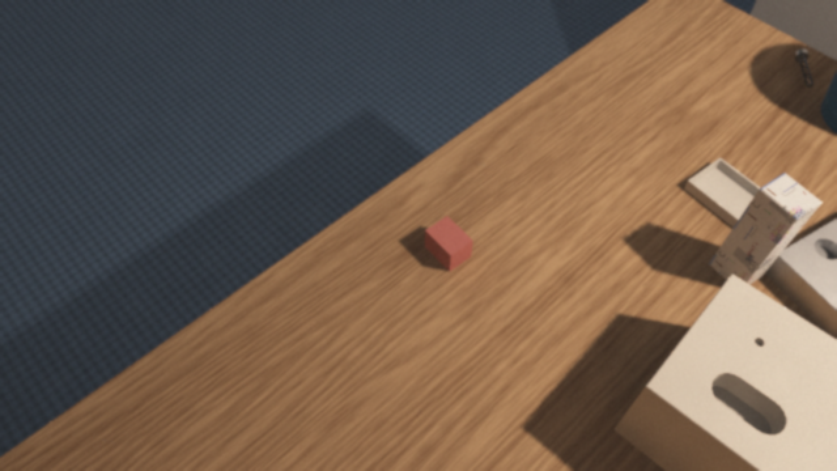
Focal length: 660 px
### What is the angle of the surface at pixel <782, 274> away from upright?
0°

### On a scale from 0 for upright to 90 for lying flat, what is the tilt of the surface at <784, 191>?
90°

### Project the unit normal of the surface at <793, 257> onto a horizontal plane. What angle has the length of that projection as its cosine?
89°

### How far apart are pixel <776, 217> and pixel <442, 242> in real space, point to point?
21.4 centimeters

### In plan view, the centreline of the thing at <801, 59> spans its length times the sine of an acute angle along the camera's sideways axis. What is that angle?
7°

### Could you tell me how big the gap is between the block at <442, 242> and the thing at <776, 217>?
17.4 centimeters

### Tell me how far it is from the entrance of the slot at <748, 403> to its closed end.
1.8 centimeters

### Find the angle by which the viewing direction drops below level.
55°

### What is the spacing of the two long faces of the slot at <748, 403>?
2.1 centimeters

